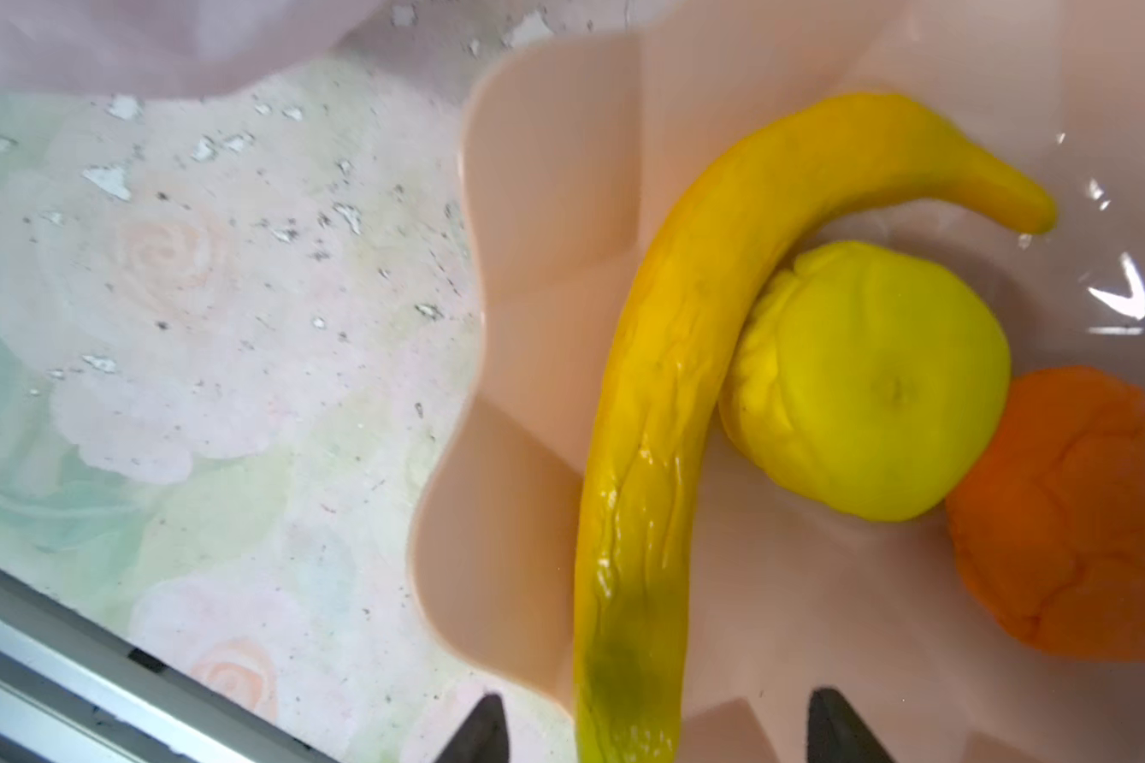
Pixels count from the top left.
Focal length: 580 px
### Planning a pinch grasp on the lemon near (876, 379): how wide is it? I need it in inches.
2.5 in

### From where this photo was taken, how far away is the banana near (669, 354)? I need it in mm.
121 mm

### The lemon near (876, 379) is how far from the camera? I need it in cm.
12.5 cm

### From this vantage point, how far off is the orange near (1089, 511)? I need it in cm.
12.7 cm

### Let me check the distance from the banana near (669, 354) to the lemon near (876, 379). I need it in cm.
4.5 cm

